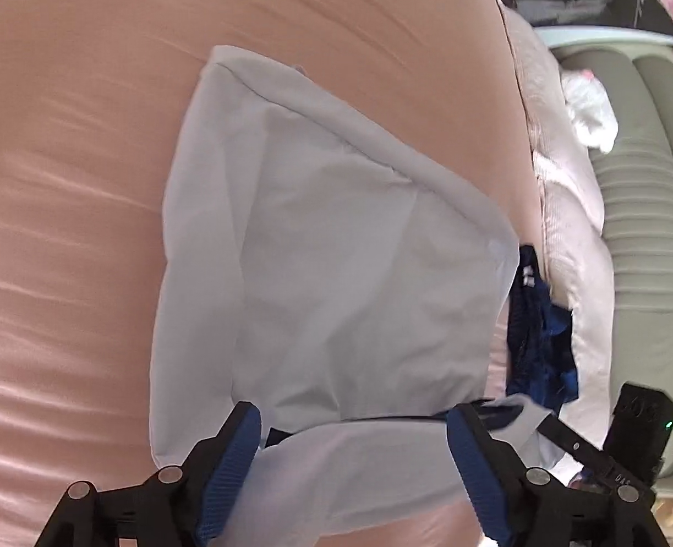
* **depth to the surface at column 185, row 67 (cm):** 17.6
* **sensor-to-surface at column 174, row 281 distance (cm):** 16.4
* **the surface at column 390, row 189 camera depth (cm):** 28.0
